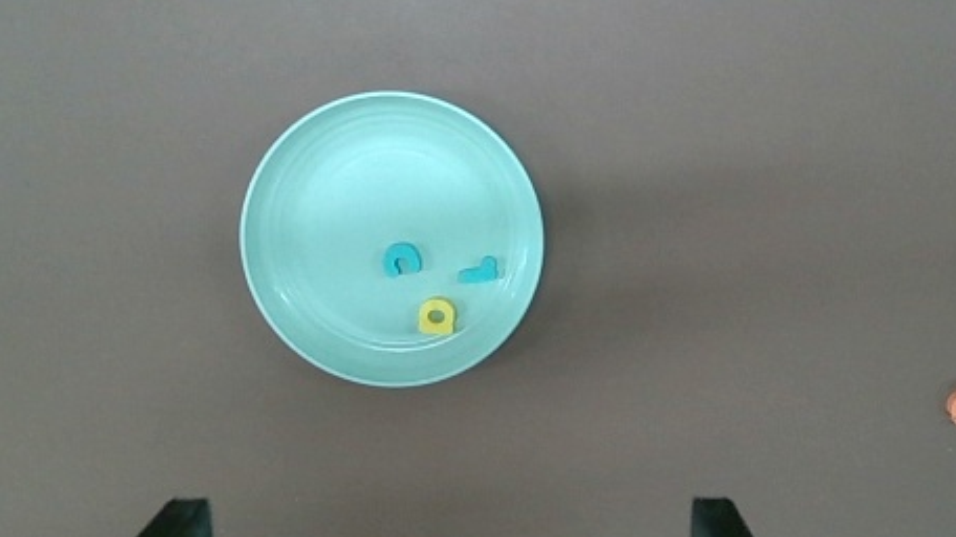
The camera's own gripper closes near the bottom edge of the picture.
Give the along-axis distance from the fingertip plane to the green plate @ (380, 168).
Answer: About 38.5 cm.
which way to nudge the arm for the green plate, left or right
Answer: Left.
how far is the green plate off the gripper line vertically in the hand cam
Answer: Up by 5.5 cm.
